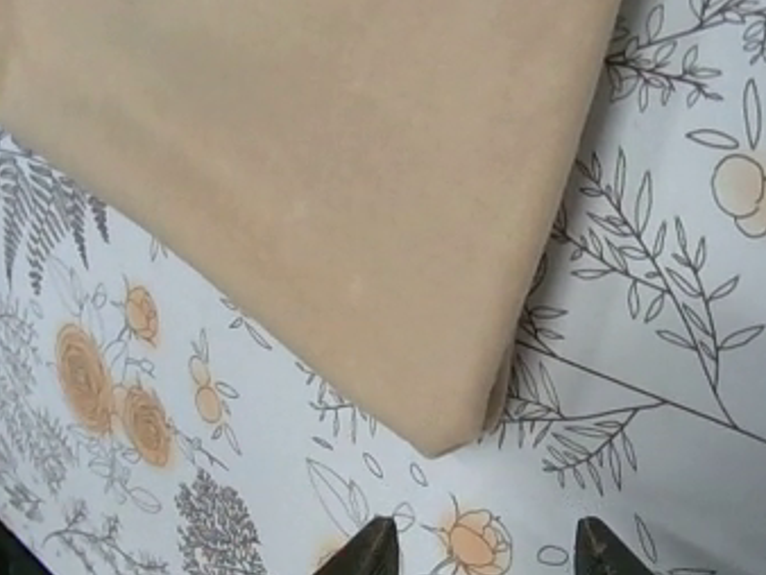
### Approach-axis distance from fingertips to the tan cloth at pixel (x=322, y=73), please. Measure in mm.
86 millimeters more.

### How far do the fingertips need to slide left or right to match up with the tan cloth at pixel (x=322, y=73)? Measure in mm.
Maybe 33 millimeters left.

